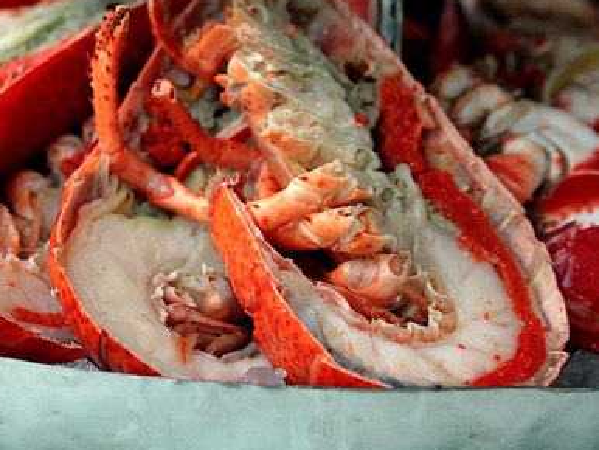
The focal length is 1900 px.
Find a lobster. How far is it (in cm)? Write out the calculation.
Pixel: (322, 197)
Edges: (107, 30), (554, 374)
Apparent span = sqrt((554 - 107)**2 + (374 - 30)**2) = 564 px
Real span ~ 20.3 cm
Distance = focal length * real span / apparent span = 1900 * 20.3 / 564 = 68.4 cm
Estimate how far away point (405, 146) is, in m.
0.712
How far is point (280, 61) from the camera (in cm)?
70.2
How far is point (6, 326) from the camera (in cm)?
64.6
